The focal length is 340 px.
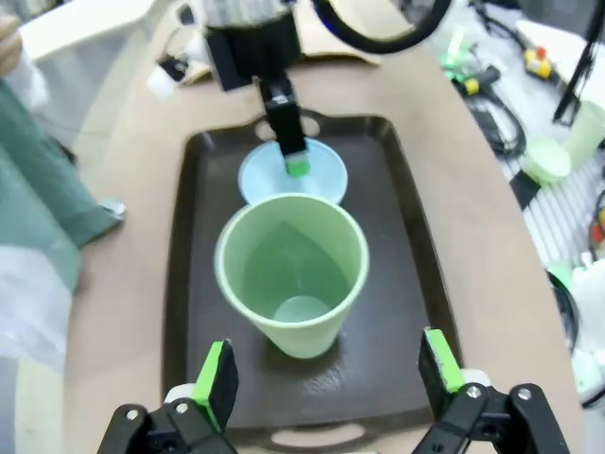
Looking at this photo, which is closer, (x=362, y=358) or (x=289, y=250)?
(x=289, y=250)

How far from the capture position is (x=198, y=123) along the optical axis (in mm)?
501

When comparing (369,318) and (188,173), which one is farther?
(188,173)

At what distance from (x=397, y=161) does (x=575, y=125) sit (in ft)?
1.685

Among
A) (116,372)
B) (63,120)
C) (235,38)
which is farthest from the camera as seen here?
(63,120)

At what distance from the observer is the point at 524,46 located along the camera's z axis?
858 mm

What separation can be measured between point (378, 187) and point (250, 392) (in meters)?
0.278

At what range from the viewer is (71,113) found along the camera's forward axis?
1860 mm

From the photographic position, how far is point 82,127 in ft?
5.981

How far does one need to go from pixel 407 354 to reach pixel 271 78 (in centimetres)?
29.1

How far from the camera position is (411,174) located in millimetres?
395

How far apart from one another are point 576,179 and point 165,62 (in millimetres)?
830

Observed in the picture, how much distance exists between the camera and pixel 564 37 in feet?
2.740

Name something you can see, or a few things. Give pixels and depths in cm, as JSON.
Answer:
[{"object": "pale green tumbler", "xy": [291, 274], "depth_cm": 29.9}]

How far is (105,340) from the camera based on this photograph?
33.2 cm

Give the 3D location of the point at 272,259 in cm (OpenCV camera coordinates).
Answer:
(-2.3, 2.1, 26.5)

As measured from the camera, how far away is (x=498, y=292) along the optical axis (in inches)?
13.62

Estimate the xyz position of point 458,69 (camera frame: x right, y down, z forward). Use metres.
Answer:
(0.424, -0.445, 0.801)
